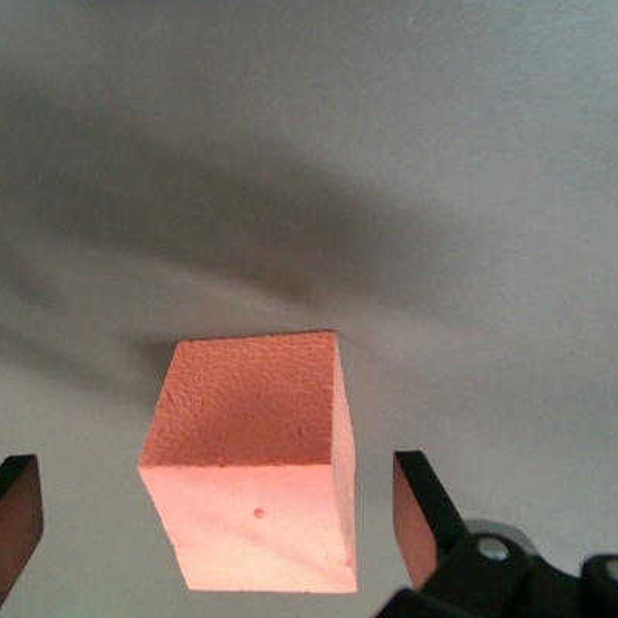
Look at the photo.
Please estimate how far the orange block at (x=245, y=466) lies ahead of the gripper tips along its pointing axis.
0.007 meters

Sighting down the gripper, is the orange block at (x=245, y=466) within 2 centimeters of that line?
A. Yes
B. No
A. Yes

